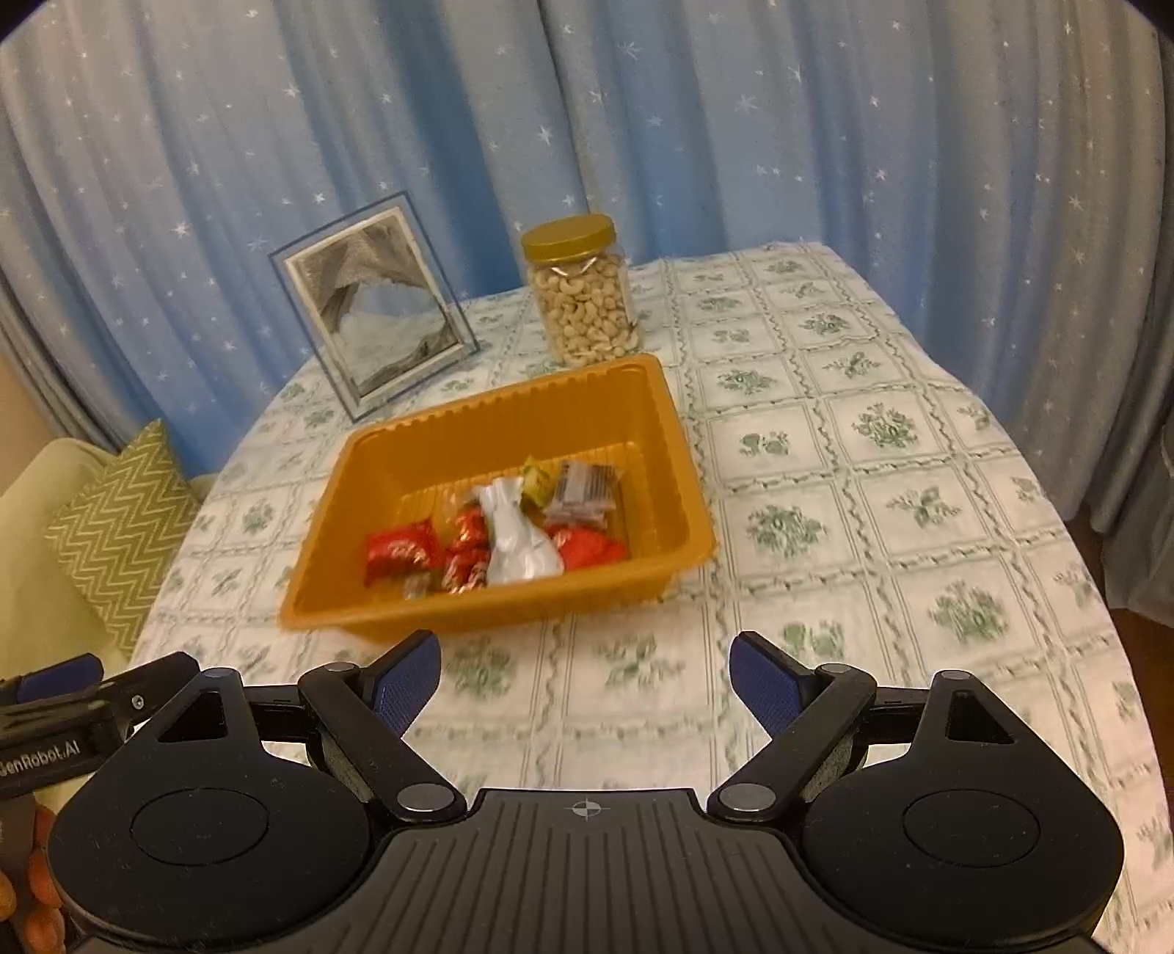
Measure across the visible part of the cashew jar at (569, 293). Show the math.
Real size ≈ 9.3 cm
Endpoints: (536, 301), (628, 279)
Size in pixels = sqrt((628 - 536)^2 + (301 - 279)^2) = 95 px
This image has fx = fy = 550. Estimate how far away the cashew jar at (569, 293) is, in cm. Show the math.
Depth = focal length * real size / size in pixels = 550 * 9.3 / 95 = 53.8 cm
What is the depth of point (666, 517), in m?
0.350
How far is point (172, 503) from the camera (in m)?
0.846
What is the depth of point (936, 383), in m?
0.397
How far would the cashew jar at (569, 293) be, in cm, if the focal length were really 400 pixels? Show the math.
Depth = focal length * real size / size in pixels = 400 * 9.3 / 95 = 39.2 cm
